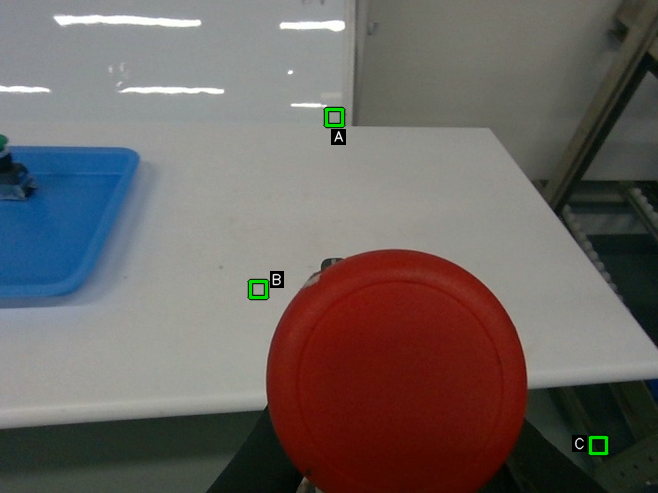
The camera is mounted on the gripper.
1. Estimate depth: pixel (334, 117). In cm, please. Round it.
73cm
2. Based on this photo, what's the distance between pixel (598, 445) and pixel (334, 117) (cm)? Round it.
103cm
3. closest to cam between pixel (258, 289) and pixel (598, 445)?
Pixel (258, 289)
